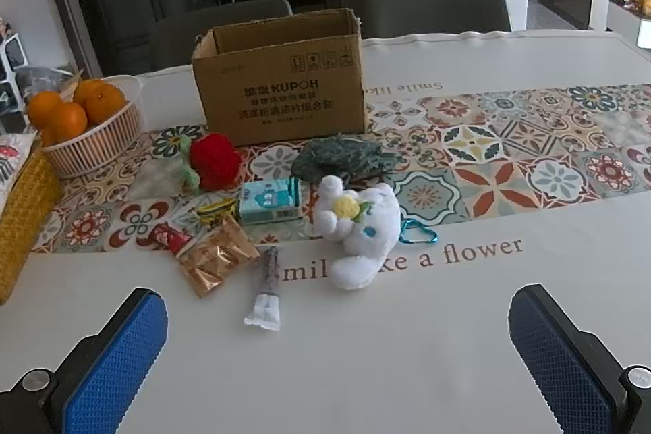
To swap the white plush toy at 365,221 and the red pompom toy at 212,157, which way should someone at the camera slide the white plush toy at 365,221, left or right?
(a) right
(b) left
-> (b) left
After releasing the white plush toy at 365,221, which way in the camera image should the wrist move to get to the red pompom toy at 212,157, right or left?
(a) left
(b) right
-> (a) left
For a product photo, which of the red pompom toy at 212,157 or the cardboard box at 268,77 would need the bigger light tent?
(a) the cardboard box
(b) the red pompom toy
-> (a) the cardboard box
Would you advise leaving a bigger empty area for the red pompom toy at 212,157 than for the cardboard box at 268,77 on a desk?
(a) no
(b) yes
-> (a) no
